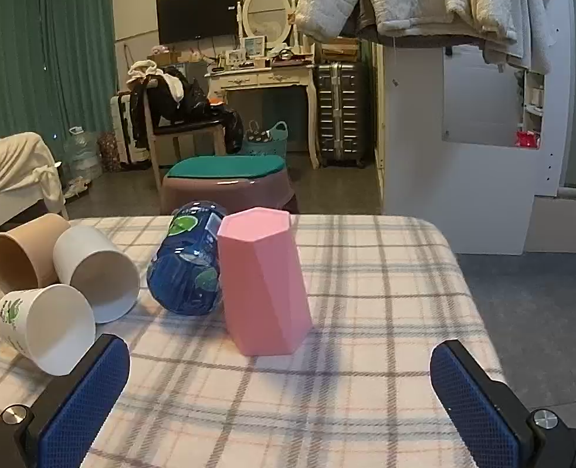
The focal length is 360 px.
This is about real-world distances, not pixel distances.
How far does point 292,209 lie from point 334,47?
1.682 metres

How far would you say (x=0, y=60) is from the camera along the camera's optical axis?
224.1 centimetres

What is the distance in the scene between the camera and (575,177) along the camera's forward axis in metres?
1.118

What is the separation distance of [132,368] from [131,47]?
3.305 m

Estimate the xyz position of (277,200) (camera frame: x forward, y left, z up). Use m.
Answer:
(0.859, 0.024, 0.080)

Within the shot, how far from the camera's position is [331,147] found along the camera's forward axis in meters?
2.375

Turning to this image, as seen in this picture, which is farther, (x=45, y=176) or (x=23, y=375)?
(x=45, y=176)

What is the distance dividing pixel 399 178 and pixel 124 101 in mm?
2300

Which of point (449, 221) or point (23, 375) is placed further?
point (449, 221)

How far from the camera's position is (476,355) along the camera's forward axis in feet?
0.761

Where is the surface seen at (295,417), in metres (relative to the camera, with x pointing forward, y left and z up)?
(0.205, -0.005, -0.114)

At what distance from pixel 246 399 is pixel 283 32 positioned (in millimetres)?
2695

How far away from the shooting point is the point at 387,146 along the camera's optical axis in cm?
119.3

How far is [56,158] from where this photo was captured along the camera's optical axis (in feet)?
9.168

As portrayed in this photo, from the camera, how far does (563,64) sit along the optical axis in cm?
92.3

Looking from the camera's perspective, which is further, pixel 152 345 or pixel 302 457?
pixel 152 345

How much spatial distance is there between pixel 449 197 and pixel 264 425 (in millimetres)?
1218

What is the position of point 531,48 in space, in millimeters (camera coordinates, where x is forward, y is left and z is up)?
(874, -804, 609)

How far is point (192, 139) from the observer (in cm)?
260.8

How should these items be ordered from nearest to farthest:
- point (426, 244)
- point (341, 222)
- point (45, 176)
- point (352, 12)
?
1. point (426, 244)
2. point (341, 222)
3. point (352, 12)
4. point (45, 176)

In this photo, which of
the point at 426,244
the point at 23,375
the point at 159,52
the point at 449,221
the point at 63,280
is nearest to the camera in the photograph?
the point at 23,375

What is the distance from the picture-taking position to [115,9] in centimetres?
257.1

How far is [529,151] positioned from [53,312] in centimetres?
140.4
